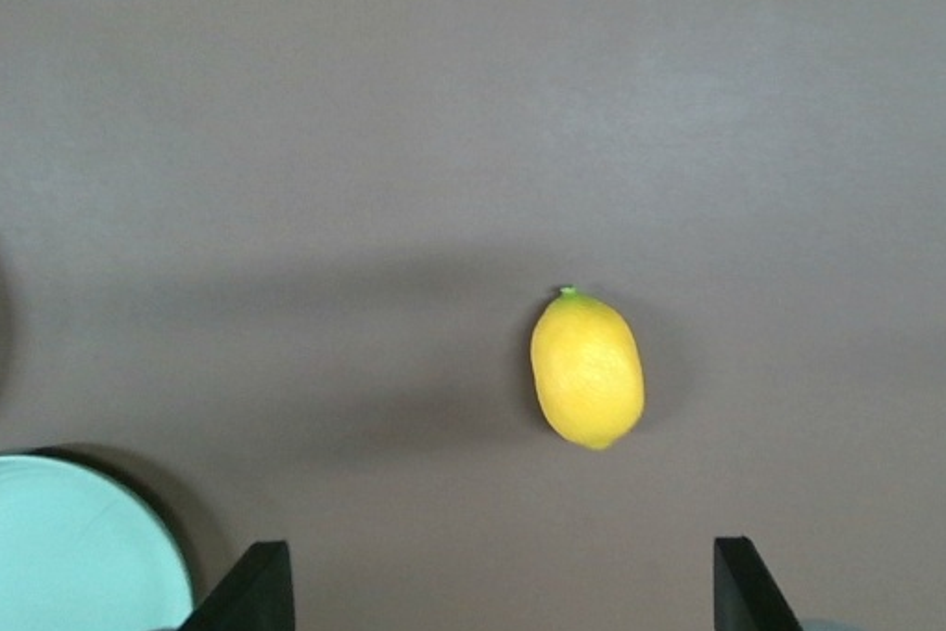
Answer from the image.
Operator: If someone blew on the blue plate at pixel x=67, y=563 from the side facing the middle of the photo, which way would it drift in the image, right or left?
Robot: left
Operator: Panning which way, right or left, would bring the blue plate at pixel x=67, y=563 through the centre of the view before it exits?
Robot: left
